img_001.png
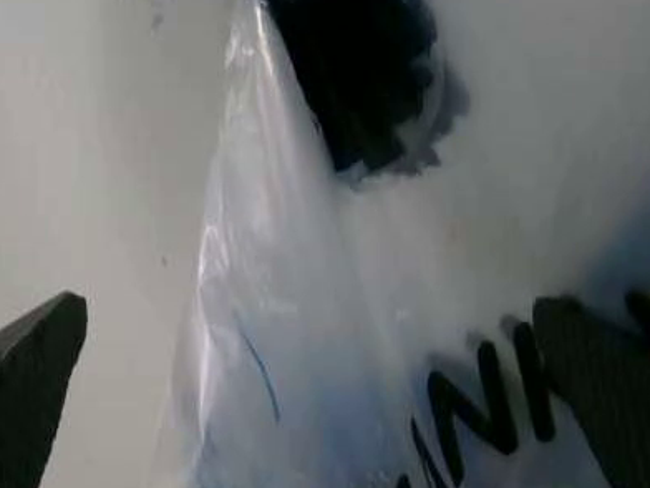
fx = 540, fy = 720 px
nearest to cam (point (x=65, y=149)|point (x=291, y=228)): point (x=291, y=228)
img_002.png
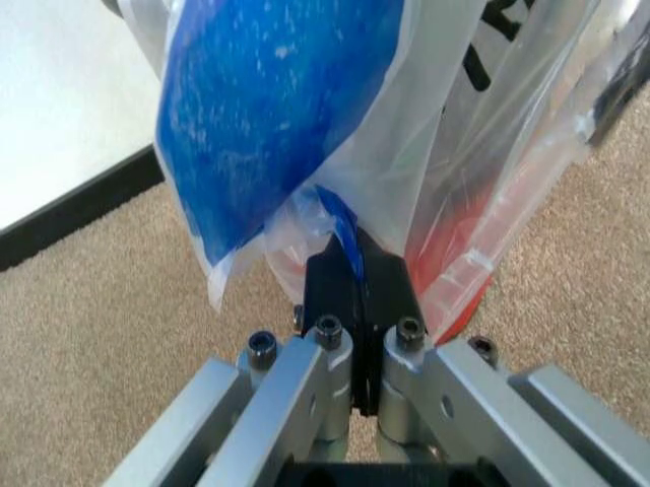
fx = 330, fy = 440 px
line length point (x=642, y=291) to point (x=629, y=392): 70 mm
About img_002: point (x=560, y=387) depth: 68 mm
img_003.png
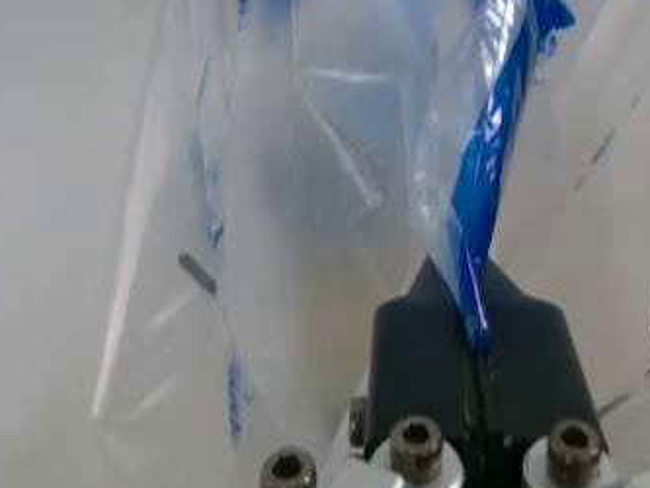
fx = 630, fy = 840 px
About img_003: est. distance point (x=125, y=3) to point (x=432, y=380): 222 mm
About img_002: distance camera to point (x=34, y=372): 413 mm
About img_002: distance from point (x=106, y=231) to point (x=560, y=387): 572 mm
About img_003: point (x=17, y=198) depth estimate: 284 mm
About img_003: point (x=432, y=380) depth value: 103 mm
